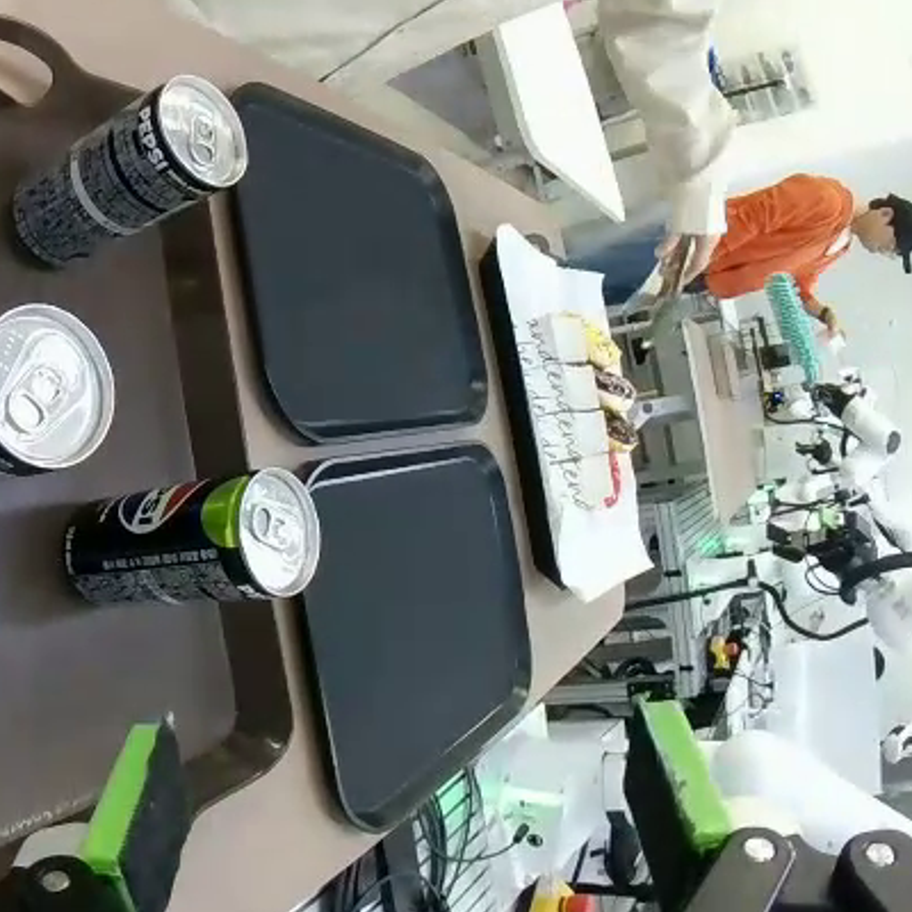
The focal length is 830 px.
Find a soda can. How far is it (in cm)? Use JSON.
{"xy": [235, 536], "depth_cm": 30.5}
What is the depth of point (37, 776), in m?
0.342
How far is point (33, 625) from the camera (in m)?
0.356
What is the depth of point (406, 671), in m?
0.614
